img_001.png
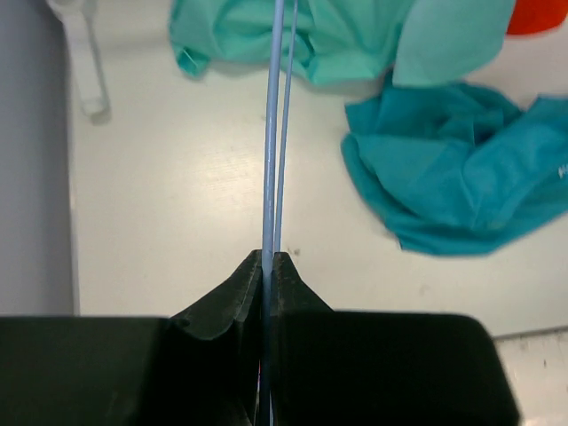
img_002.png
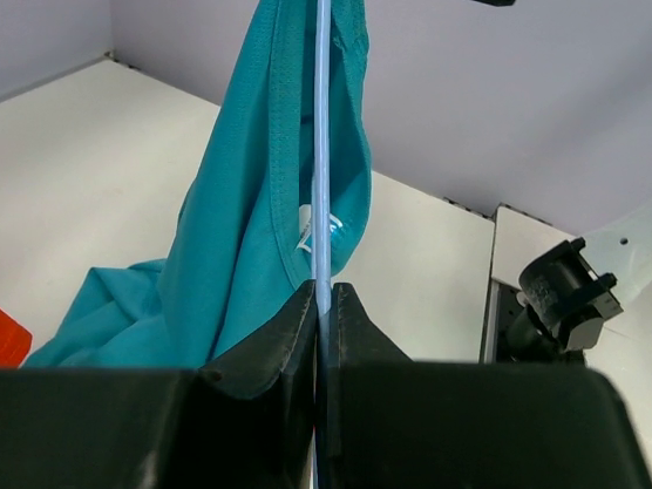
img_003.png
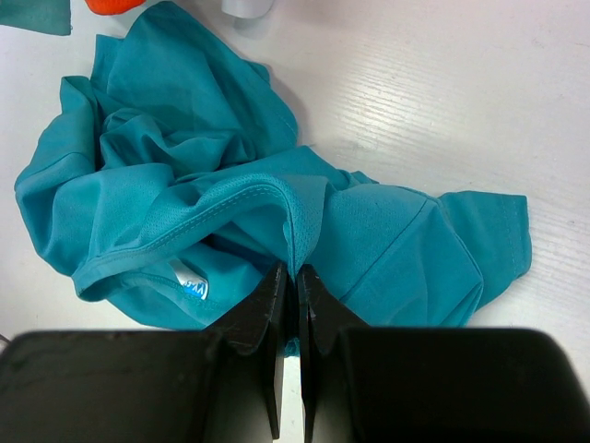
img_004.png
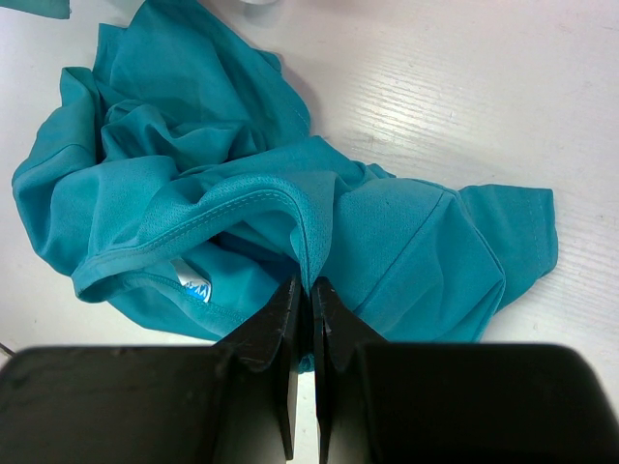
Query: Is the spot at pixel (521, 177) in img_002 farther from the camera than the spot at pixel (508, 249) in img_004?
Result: yes
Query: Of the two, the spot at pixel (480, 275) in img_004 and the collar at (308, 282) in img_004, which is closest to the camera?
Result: the collar at (308, 282) in img_004
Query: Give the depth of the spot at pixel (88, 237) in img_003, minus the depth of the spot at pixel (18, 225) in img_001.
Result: -15.3 centimeters
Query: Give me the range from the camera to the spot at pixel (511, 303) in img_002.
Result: 56.9 centimeters
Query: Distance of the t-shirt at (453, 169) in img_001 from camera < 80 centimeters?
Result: yes
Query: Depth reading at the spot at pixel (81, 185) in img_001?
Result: 47.2 centimeters
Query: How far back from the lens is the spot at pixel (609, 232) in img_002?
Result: 41.6 centimeters
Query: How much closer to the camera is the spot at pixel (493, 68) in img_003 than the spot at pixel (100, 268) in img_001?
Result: 21.6 centimeters
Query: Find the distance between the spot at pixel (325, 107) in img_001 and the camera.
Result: 47.4 centimeters
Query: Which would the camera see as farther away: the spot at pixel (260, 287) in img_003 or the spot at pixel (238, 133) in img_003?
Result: the spot at pixel (238, 133) in img_003
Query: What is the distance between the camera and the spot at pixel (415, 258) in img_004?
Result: 17.4 centimeters
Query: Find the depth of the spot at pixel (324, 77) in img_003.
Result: 27.3 centimeters
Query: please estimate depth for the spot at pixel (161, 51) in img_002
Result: 78.6 centimeters
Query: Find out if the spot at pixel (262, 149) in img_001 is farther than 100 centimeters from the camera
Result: no
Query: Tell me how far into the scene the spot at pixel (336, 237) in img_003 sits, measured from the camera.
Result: 16.2 centimeters
